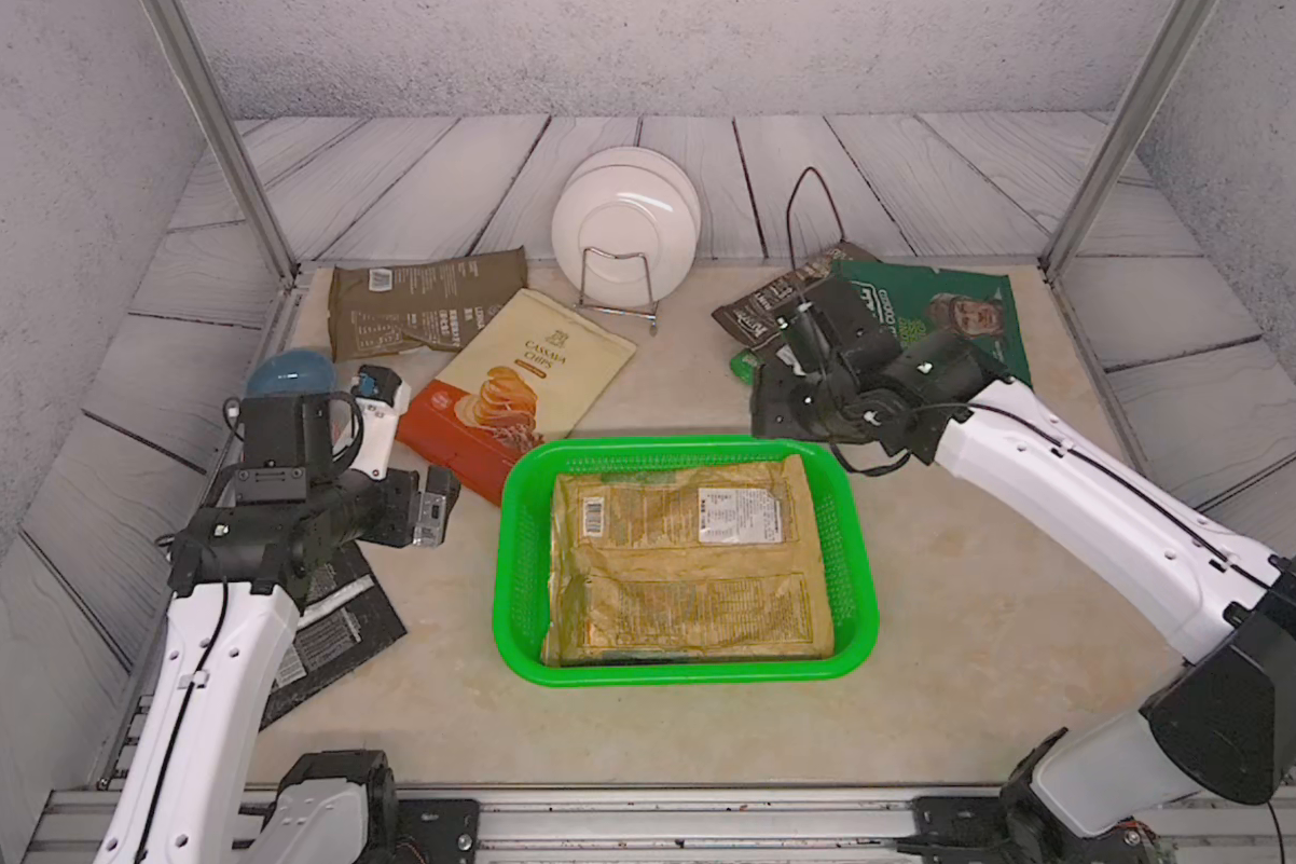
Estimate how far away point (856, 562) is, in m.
0.837
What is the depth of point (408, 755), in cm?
80.1
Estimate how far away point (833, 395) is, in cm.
62.6
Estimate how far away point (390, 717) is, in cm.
82.6
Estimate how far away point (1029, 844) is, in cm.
65.6
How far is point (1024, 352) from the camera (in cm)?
110.7
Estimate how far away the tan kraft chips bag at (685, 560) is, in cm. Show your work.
True size ≈ 29.8 cm
Endpoints: (547, 564), (823, 556)
Apparent size = √((823 - 547)² + (564 - 556)²) = 276 px
Focal length ≈ 810 px
Depth = focal length × true size / apparent size = 810 × 29.8 / 276 = 87.5 cm
